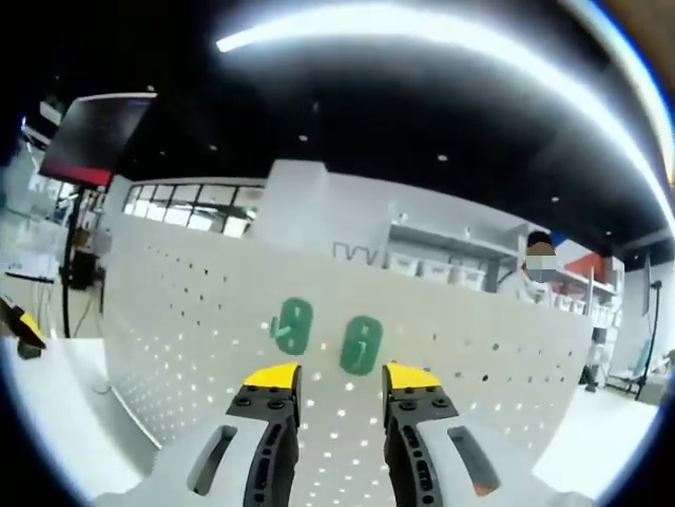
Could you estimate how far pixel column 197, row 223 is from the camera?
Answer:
The range from the camera to pixel column 197, row 223 is 362 cm.
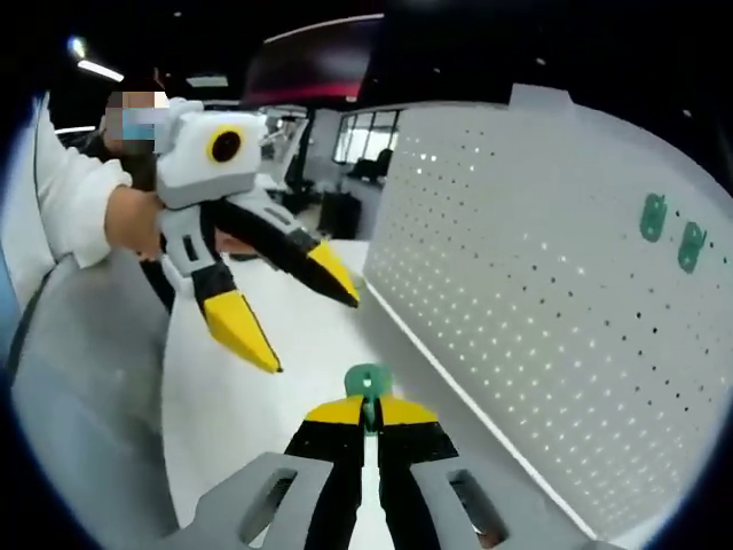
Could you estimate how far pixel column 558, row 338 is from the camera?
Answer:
The range from the camera to pixel column 558, row 338 is 19 cm.
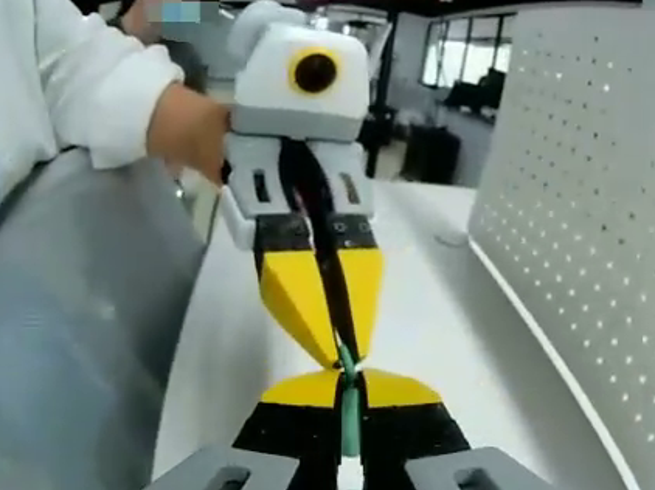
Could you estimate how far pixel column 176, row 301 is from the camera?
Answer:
The range from the camera to pixel column 176, row 301 is 32 cm.
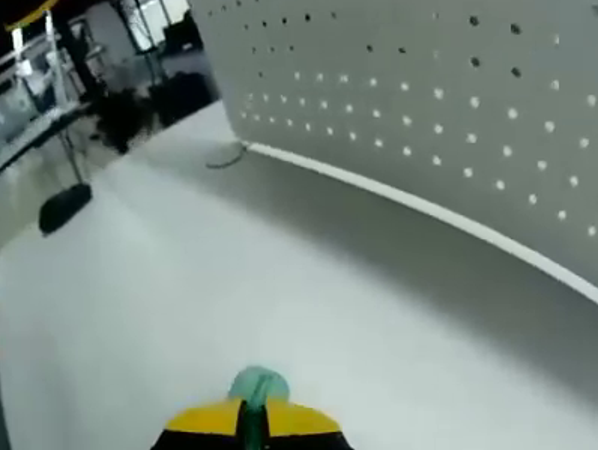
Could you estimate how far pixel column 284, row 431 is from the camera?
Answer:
The range from the camera to pixel column 284, row 431 is 8 cm.
